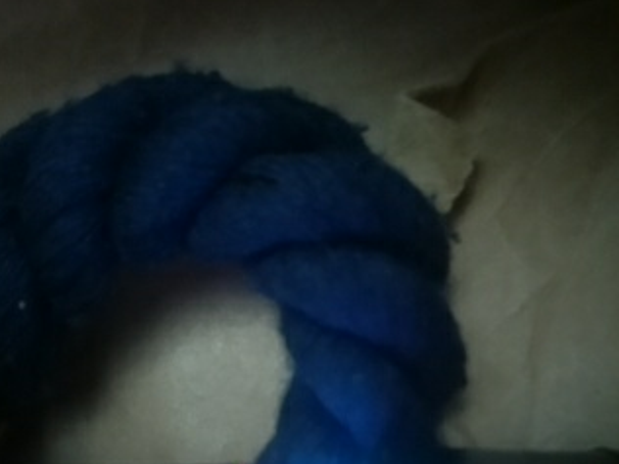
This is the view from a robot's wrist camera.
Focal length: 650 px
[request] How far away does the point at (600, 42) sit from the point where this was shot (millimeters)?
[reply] 81 mm
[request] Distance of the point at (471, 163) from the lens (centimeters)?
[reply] 7.7 cm
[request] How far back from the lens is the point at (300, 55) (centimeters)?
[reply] 8.1 cm
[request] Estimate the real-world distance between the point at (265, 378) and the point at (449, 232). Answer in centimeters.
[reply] 2.8 cm
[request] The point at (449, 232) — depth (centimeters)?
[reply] 7.6 cm
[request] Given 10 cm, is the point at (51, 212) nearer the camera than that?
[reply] yes
